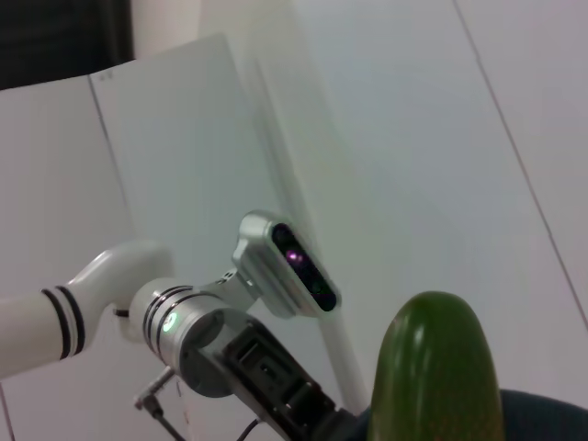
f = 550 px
The actual distance between point (391, 79) and point (398, 93) is close to 2.1 centimeters.
Point (57, 335) lies at a distance from point (114, 190) of about 97.4 centimeters.
In the real scene, point (175, 24) and point (337, 215) are separated by 109.7 centimeters, point to point.
Measured from the camera, point (114, 190) is 132.0 centimeters away.
Seen from the camera, point (444, 16) lies at a depth of 61.4 centimeters.
Of point (175, 24) and point (391, 79), the one in front from the camera's view is point (391, 79).
